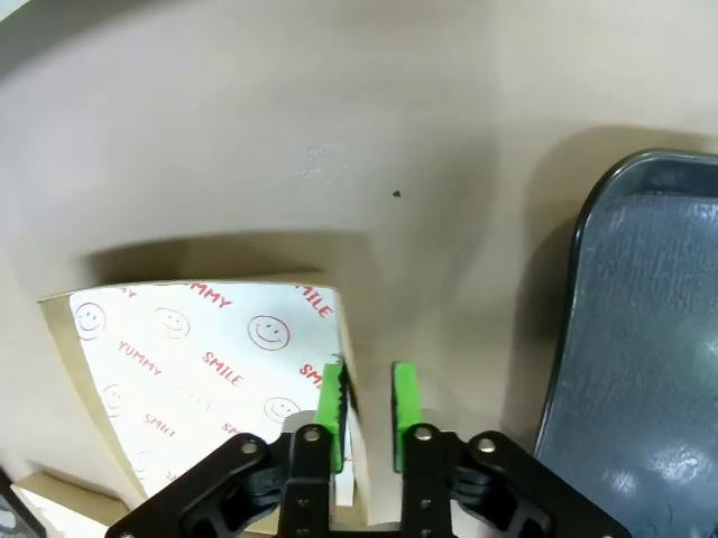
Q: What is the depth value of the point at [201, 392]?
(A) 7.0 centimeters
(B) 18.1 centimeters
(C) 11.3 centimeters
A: (B)
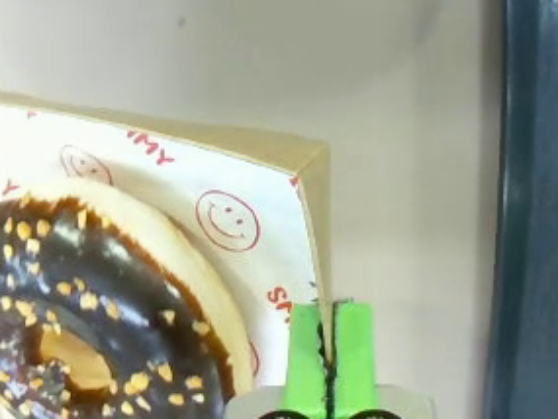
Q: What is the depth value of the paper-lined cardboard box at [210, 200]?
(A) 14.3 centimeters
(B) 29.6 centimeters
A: (A)
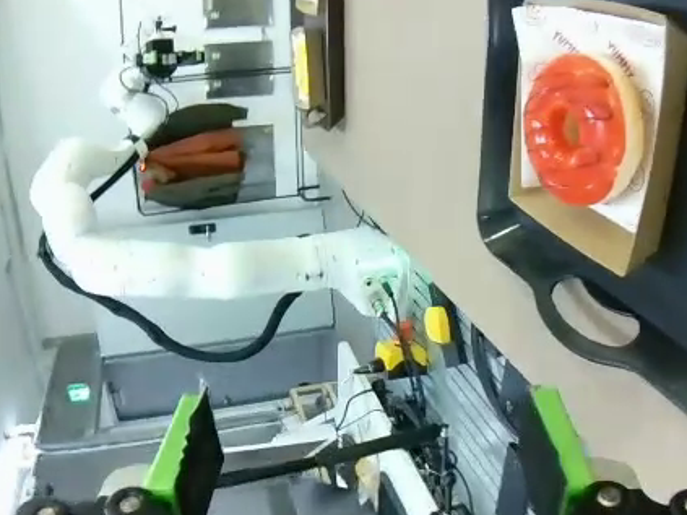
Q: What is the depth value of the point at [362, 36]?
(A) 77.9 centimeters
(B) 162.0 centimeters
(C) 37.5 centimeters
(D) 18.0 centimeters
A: (A)
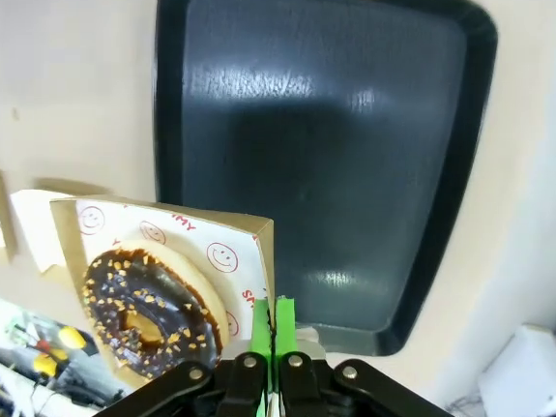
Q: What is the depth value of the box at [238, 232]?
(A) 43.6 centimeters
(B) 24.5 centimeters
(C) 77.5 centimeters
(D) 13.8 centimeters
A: (D)
